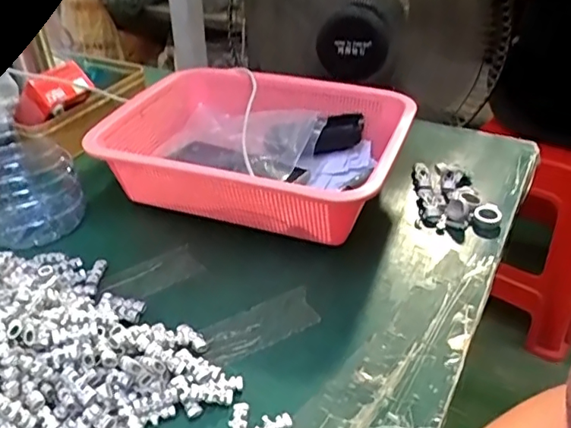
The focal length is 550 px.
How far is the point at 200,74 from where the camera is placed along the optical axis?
65.5 cm

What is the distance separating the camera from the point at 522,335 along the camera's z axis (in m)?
1.303

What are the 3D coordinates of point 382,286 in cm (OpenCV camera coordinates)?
(8.6, 6.4, 48.5)

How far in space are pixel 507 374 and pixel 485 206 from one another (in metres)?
0.876

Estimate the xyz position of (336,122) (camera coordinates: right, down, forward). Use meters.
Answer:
(0.058, -0.103, 0.619)

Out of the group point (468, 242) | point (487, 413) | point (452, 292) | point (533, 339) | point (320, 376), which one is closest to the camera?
point (320, 376)

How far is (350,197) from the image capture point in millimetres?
451

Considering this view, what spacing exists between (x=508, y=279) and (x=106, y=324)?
3.464ft

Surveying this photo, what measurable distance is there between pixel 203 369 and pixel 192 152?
257mm

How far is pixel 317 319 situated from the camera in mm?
450

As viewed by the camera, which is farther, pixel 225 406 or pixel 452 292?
pixel 452 292

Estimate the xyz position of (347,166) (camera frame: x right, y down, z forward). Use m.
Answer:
(0.066, -0.050, 0.580)

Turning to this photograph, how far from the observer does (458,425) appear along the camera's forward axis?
1160 mm

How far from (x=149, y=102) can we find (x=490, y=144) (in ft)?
1.322

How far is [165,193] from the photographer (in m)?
0.535

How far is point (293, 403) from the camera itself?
38.3 cm

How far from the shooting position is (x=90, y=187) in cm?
62.2

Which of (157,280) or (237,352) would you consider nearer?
(237,352)

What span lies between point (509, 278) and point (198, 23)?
3.016ft

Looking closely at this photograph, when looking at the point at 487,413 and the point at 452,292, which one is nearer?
the point at 452,292

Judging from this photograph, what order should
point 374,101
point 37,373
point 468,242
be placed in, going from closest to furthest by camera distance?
point 37,373 → point 468,242 → point 374,101

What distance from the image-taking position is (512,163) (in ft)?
2.075

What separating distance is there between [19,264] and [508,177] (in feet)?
1.664
